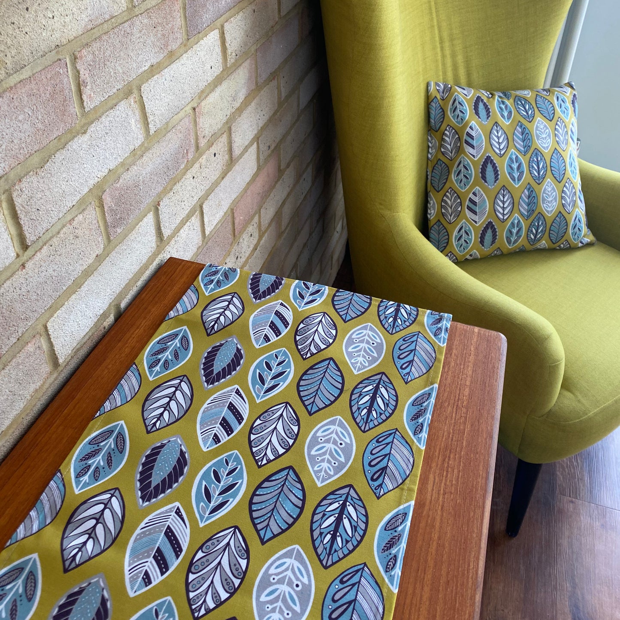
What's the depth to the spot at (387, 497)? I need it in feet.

3.3 ft

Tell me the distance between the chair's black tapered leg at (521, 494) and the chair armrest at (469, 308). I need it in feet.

1.4 ft

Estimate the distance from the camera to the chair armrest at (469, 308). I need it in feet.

4.9 ft

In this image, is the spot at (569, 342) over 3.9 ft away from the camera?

yes

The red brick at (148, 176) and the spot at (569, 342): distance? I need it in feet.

2.8 ft

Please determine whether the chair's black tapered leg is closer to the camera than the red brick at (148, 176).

no

